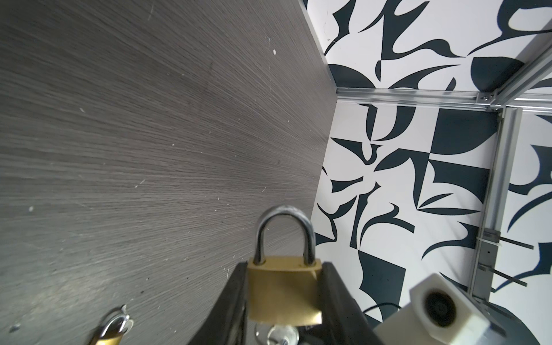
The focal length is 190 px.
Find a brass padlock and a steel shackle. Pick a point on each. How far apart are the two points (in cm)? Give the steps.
Brass padlock: pixel (282, 291), depth ≈ 8.2 cm
Steel shackle: pixel (286, 210), depth ≈ 8.5 cm
Gap across the image ≈ 3.2 cm
Depth gap = 8.5 - 8.2 = 0.3 cm
Distance = √(gap across the image² + depth gap²) = √(3.2² + 0.3²) = 3.2 cm
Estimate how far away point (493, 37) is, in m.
0.368
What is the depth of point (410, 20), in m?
0.378
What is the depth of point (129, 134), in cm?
15.4
